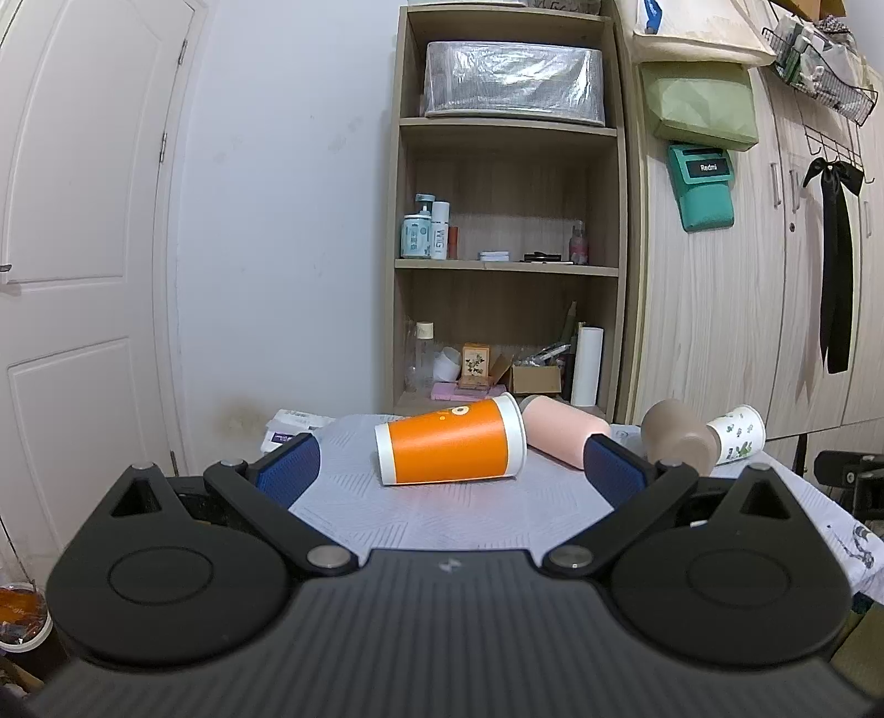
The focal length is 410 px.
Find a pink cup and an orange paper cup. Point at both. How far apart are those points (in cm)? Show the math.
Pink cup: at (563, 431), depth ≈ 42.8 cm
Orange paper cup: at (451, 442), depth ≈ 36.7 cm
Difference across the image ≈ 12.2 cm
Depth difference = 42.8 - 36.7 = 6.1 cm
Distance = √(difference across the image² + depth difference²) = √(12.2² + 6.1²) = 13.6 cm
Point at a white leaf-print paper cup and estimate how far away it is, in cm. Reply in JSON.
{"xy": [738, 434], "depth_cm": 39.0}
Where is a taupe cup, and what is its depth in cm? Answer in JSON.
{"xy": [677, 436], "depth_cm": 35.3}
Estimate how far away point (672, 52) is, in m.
0.519
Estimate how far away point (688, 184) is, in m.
0.646
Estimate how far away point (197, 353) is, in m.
1.239
